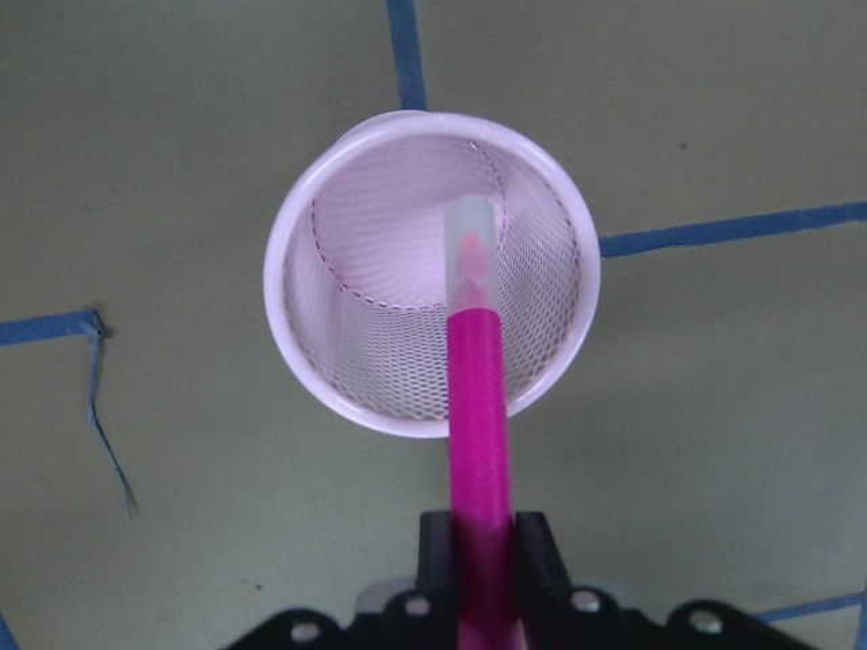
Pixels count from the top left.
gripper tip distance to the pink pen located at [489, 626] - 24 mm
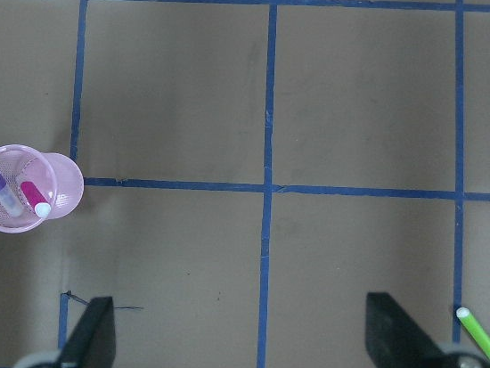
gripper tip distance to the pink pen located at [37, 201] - 345 mm
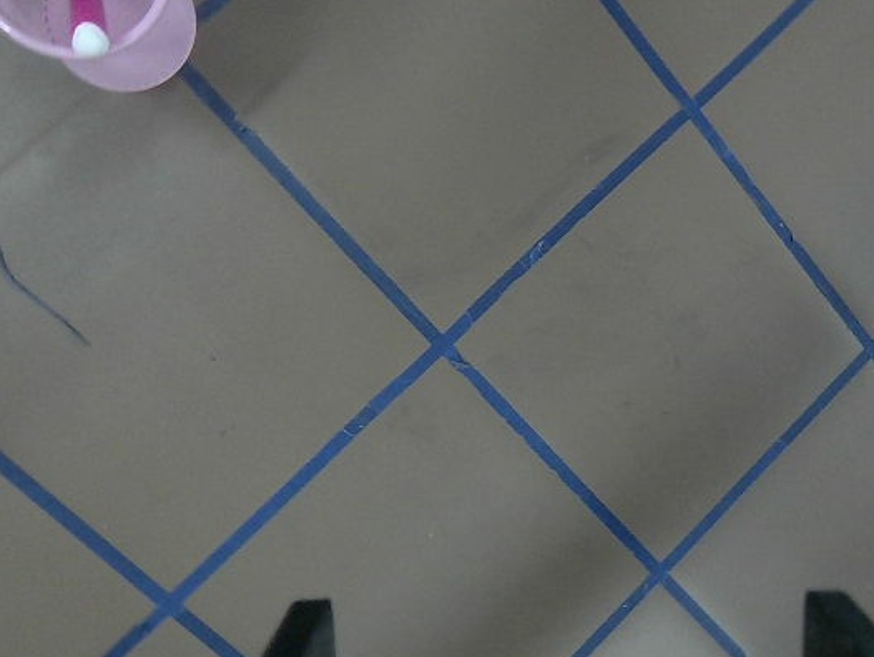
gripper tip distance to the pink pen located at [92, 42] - 334 mm
